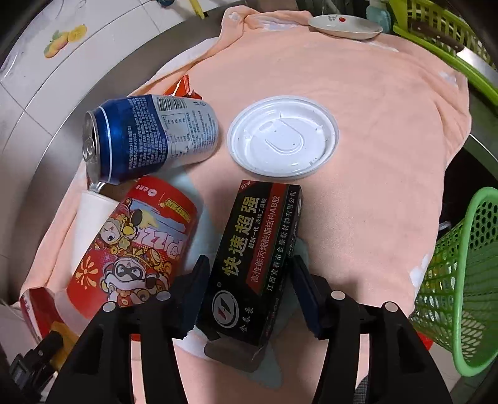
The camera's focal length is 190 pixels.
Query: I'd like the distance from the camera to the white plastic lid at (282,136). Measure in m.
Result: 0.160 metres.
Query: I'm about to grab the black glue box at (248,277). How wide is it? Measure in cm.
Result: 4.5 centimetres.
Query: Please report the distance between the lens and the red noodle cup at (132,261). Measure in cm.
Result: 9.4 centimetres.
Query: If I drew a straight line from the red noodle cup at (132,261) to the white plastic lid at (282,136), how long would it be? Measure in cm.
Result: 15.2 centimetres.
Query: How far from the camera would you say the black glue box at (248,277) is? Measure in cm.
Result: 10.4 centimetres.
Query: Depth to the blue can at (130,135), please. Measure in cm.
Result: 9.6 centimetres.
